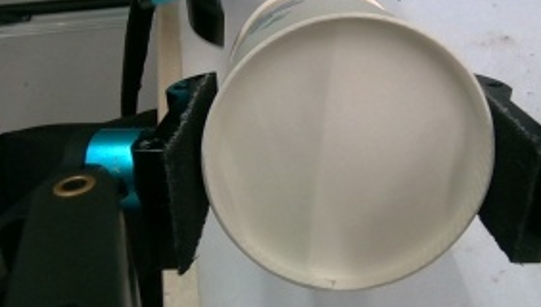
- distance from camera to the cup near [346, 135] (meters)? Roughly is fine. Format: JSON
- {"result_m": 0.08}
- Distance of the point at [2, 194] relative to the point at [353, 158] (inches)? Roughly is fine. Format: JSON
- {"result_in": 13}
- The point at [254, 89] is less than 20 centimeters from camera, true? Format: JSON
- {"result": true}
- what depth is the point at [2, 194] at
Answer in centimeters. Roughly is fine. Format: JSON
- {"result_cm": 33}
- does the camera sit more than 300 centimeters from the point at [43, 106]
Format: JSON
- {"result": false}
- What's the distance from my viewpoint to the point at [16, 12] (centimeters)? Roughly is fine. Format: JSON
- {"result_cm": 132}
